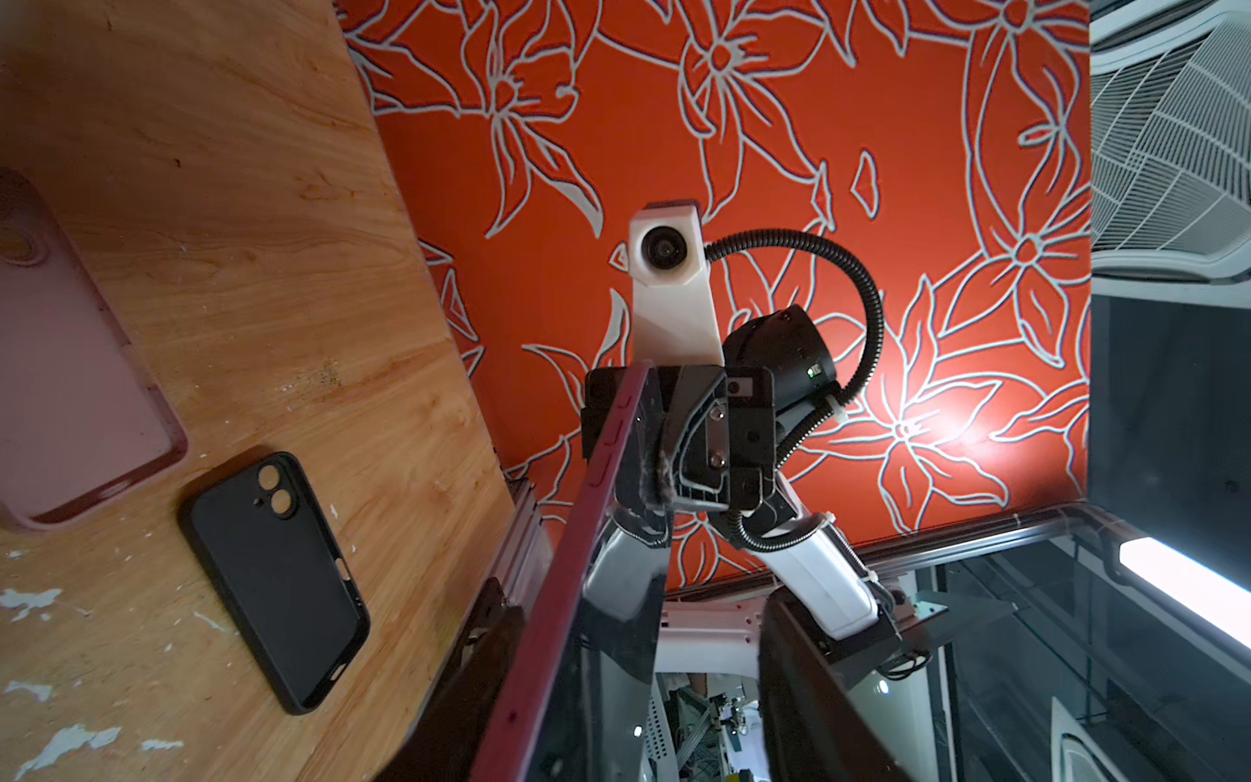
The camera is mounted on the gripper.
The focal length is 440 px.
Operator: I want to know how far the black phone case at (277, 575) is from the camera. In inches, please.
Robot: 11.2 inches
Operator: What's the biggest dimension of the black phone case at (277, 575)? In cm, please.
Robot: 15.1 centimeters
